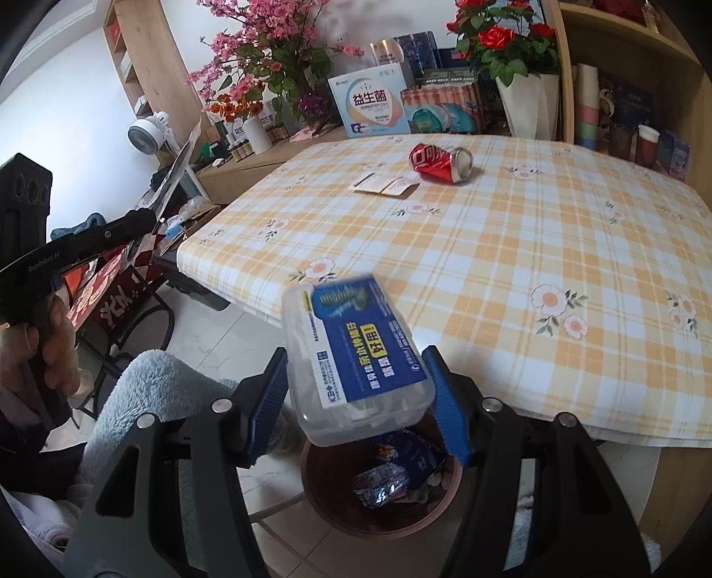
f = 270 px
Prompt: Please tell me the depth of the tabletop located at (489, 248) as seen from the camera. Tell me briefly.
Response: 290 mm.

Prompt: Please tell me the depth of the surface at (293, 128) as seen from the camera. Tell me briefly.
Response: 1250 mm.

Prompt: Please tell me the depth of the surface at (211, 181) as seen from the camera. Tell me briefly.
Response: 1481 mm.

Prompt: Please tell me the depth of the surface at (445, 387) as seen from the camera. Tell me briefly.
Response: 87 mm.

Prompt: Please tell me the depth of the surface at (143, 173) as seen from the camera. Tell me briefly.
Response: 1627 mm.

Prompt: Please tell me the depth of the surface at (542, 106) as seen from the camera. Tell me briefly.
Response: 423 mm.

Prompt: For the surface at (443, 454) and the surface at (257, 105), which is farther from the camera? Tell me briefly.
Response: Probably the surface at (257, 105).

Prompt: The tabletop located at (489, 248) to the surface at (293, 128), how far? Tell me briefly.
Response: Somewhere around 1331 mm.

